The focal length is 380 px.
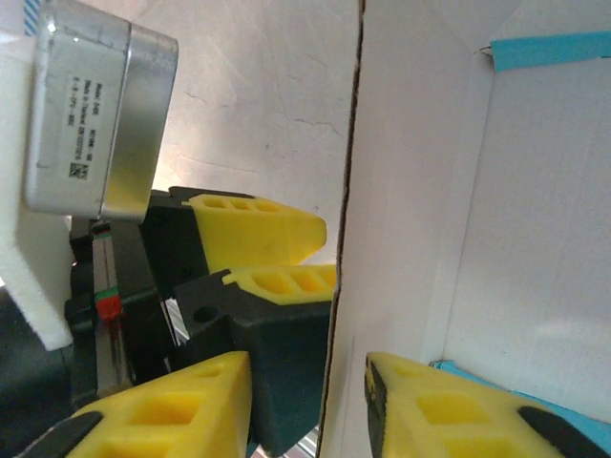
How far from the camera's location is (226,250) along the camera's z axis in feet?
0.532

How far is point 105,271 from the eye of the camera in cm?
11.3

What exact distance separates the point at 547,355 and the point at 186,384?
0.227 m

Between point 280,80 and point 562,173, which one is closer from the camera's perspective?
point 562,173

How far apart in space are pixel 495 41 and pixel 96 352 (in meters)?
0.223

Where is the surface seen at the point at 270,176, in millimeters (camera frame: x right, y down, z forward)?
(-24, -42, 294)

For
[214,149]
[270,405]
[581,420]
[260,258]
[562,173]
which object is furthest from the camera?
[214,149]

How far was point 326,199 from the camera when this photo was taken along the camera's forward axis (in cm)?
27.2

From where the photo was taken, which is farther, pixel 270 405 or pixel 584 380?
pixel 584 380

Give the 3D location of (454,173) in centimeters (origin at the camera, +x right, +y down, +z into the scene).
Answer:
(8.8, -3.3, 21.4)

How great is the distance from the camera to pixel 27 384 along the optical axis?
3.98 inches

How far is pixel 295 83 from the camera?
0.262 metres

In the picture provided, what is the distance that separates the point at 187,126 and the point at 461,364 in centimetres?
28.5

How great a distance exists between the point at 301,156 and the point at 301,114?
0.097ft

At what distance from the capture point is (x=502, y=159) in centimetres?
20.7

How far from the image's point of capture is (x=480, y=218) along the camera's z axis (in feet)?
0.722

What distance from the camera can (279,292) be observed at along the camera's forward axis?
0.113 m
